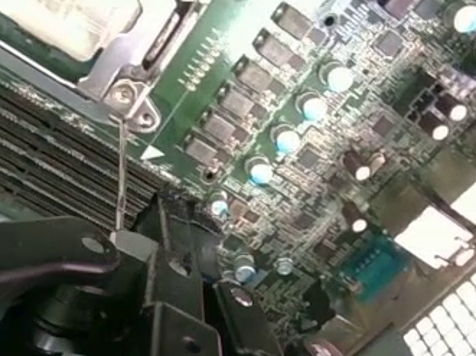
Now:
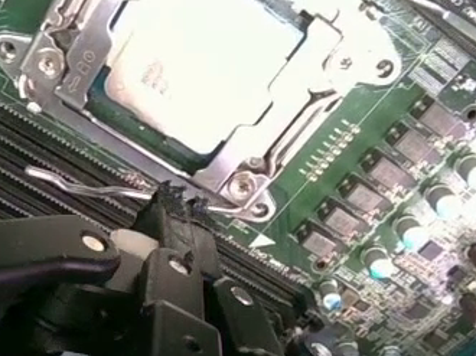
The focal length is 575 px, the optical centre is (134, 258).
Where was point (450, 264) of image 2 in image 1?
[329, 172]
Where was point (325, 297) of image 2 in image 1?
[213, 205]
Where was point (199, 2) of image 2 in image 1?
out of view
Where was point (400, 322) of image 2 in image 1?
[290, 233]
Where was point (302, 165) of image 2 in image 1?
[180, 74]
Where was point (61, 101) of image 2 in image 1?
out of view
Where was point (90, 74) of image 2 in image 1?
out of view
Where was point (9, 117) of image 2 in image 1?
out of view
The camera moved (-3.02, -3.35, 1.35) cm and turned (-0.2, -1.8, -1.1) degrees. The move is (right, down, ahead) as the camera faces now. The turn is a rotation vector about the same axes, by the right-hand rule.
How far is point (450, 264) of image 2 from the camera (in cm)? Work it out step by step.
Match in image 1: (329, 172)
Lens distortion: small
Corrected for the turn = (329, 172) rotated by (0.2, 1.8, 1.1) degrees = (351, 173)
Disparity in x = 351 - 450 = -99 px
Pixels from centre = 351 - 134 = 217 px
Depth = (focal length · move right - pixels from centre · move ahead) / disparity = (575 · (-3.02) - 217 · 1.35) / (-99) = (-1736.5 - 292.95) / (-99) = -2029.45 / (-99) = 20.5 cm
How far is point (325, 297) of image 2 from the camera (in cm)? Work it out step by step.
Match in image 1: (213, 205)
Lens distortion: small
Corrected for the turn = (213, 205) rotated by (0.2, 1.8, 1.1) degrees = (233, 204)
Disparity in y = 204 - 297 = -93 px
Pixels from centre = 204 - 258 = -54 px
Depth = (focal length · move down - pixels from centre · move ahead) / disparity = (575 · (-3.35) - (-54) · 1.35) / (-93) = (-1926.25 - (-72.9)) / (-93) = -1853.35 / (-93) = 19.9 cm
